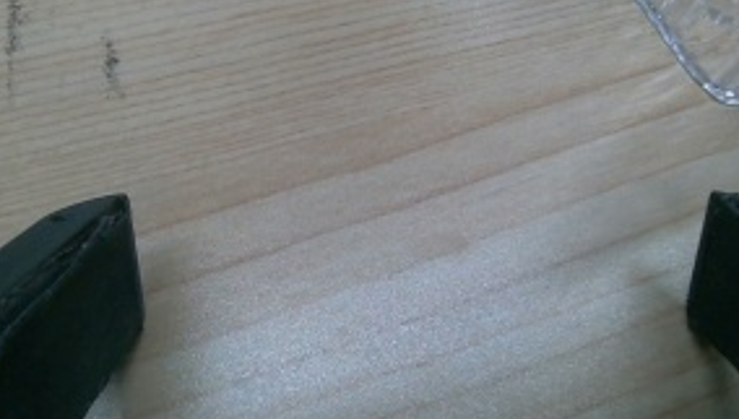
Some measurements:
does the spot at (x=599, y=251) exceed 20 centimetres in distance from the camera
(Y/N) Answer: N
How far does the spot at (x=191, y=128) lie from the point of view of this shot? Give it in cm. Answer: 11.7 centimetres
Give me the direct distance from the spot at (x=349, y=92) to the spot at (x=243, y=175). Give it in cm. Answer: 3.0 centimetres
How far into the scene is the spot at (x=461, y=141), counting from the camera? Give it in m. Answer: 0.118 metres
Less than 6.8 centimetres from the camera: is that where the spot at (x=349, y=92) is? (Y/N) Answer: N
